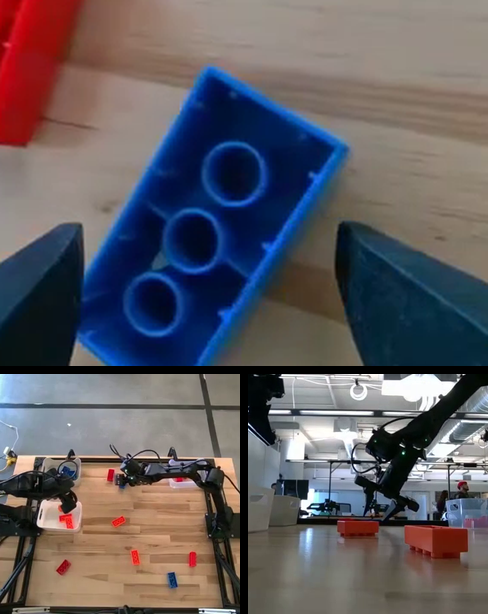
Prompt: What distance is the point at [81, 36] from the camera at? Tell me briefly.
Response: Maybe 14.3 centimeters.

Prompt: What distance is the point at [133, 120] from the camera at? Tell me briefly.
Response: Maybe 13.9 centimeters.

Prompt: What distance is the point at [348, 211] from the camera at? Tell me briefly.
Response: Maybe 12.7 centimeters.

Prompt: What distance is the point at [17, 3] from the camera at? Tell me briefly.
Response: Maybe 12.9 centimeters.

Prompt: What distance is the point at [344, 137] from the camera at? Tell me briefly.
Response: Maybe 12.7 centimeters.

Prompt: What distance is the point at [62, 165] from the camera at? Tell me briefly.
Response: Maybe 14.3 centimeters.

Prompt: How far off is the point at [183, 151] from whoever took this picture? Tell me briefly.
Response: 11.4 centimeters.

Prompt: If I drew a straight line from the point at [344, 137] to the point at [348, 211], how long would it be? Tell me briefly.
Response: Straight line: 1.6 centimeters.

